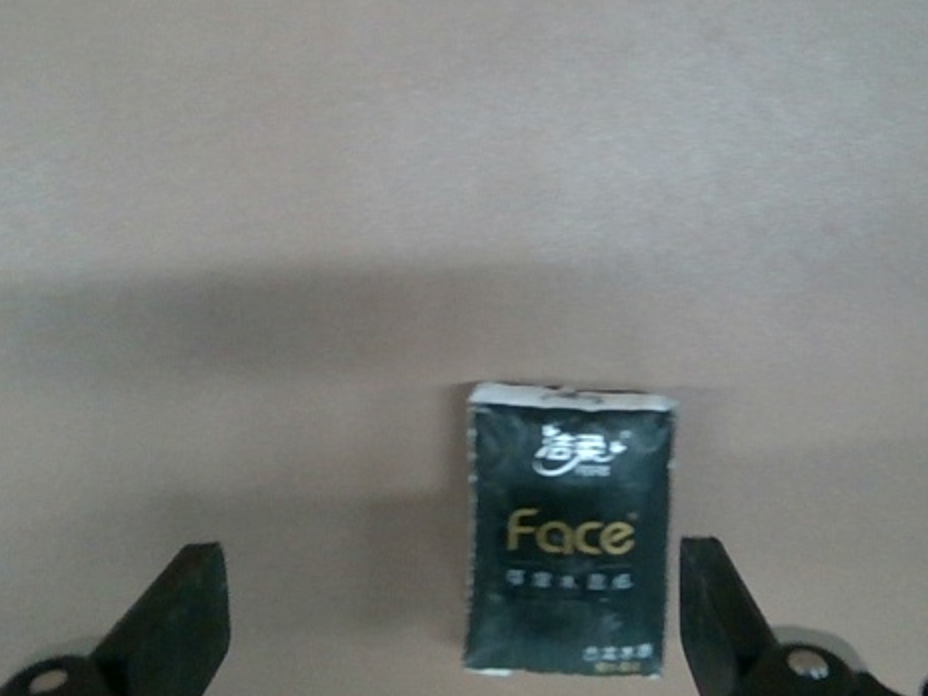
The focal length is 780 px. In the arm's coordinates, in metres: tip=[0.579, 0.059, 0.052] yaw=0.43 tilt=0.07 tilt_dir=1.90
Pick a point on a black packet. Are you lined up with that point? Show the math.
Black packet: at (569, 465)
Spot straight below the gripper: (463, 475)
Offset right in the picture ≈ 0.027 m
Offset up in the picture ≈ 0.009 m
Picture right, in the arm's axes = (cos(yaw), sin(yaw)) = (cos(0.43), sin(0.43)) = (0.909, 0.417)
Picture up, in the arm's axes = (-sin(yaw), cos(yaw)) = (-0.417, 0.909)
Move = offset right × picture right + offset up × picture up = 0.027 × (0.909, 0.417) + 0.009 × (-0.417, 0.909) = (0.021, 0.019) m
Goal = tip + move = (0.579, 0.059) + (0.021, 0.019) = (0.600, 0.078) m
Distance to move = √(0.021² + 0.019²) = 0.028 m
Lined up (within 0.02 m)? 0.028 ≥ 0.02, so no
